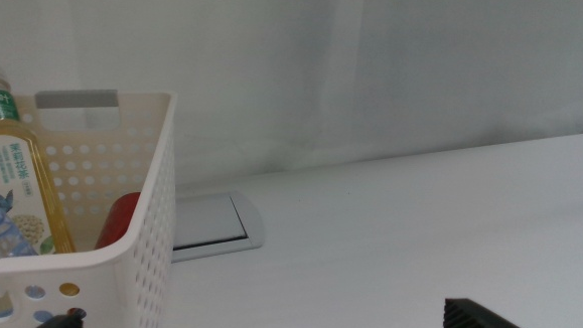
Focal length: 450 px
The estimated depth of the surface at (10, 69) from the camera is 17.0 inches.
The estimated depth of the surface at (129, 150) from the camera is 16.1 inches.
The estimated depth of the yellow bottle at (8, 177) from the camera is 12.0 inches.
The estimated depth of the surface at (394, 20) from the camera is 21.0 inches.
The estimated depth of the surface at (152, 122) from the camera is 15.8 inches.
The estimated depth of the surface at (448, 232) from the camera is 17.8 inches.
